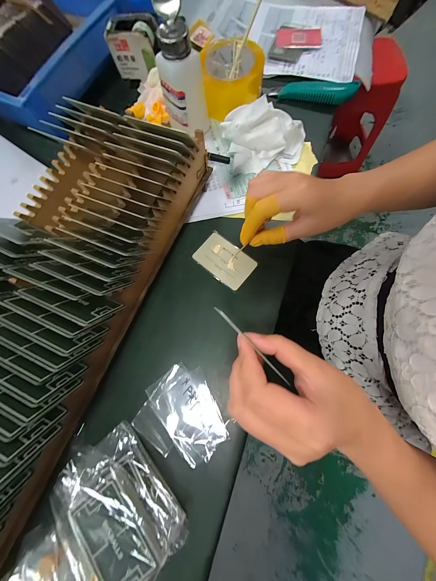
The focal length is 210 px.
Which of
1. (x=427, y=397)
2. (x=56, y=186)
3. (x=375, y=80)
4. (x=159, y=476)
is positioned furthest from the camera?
(x=375, y=80)

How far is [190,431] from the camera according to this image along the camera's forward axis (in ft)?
0.809

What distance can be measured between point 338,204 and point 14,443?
14.13 inches

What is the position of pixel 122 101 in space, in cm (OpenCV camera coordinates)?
(-18.7, -37.1, 39.9)

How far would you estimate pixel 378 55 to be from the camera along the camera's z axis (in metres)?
0.723

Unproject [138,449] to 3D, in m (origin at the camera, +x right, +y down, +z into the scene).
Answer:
(-0.092, 0.182, 0.238)

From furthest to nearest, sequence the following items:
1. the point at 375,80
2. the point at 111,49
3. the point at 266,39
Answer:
the point at 375,80 > the point at 266,39 > the point at 111,49

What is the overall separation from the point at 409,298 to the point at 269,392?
0.631ft

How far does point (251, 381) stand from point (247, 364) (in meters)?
0.012

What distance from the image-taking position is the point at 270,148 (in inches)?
13.10

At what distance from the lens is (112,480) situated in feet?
0.682

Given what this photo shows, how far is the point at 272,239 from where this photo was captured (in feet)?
0.795

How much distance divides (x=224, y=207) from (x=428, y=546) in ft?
1.431

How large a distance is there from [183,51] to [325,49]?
32.3 centimetres

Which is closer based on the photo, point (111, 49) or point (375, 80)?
point (111, 49)

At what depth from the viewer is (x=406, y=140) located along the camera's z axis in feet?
4.047

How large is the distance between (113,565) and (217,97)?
0.595 m

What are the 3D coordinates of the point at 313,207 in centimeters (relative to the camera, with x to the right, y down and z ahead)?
(9.8, -8.5, 21.2)

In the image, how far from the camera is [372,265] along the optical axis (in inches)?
13.57

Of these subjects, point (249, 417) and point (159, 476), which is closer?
point (249, 417)

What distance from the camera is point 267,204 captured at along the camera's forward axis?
0.218m

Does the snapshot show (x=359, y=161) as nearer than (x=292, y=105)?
No

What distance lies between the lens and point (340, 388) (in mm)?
155
